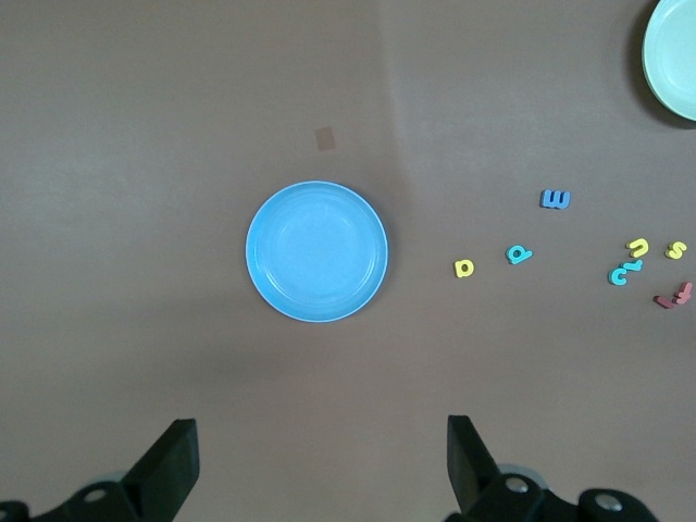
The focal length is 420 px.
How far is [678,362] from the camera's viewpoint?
62.4 cm

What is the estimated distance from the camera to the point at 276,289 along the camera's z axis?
0.608 metres

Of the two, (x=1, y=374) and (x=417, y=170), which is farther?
(x=1, y=374)

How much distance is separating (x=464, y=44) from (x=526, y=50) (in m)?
0.085

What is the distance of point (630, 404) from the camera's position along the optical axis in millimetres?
634

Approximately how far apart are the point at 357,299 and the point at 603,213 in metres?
0.371

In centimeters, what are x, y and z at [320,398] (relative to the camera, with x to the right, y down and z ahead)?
(-4.7, 20.2, 64.1)

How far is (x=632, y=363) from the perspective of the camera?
62.5cm

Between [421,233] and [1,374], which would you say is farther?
[1,374]

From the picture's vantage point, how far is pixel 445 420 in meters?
0.643

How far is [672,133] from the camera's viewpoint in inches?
22.78

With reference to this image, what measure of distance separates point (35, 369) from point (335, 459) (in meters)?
0.482

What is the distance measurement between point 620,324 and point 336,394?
43.4 centimetres

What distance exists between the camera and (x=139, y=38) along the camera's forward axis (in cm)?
57.0

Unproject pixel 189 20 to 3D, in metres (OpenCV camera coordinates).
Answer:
(-0.219, -0.333, 0.566)

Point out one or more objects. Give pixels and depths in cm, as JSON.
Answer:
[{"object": "blue plate", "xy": [317, 250], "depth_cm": 60.6}, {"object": "pale green plate", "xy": [674, 56], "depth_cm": 55.6}]

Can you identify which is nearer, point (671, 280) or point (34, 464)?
point (671, 280)

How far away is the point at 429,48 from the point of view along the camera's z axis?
567 millimetres
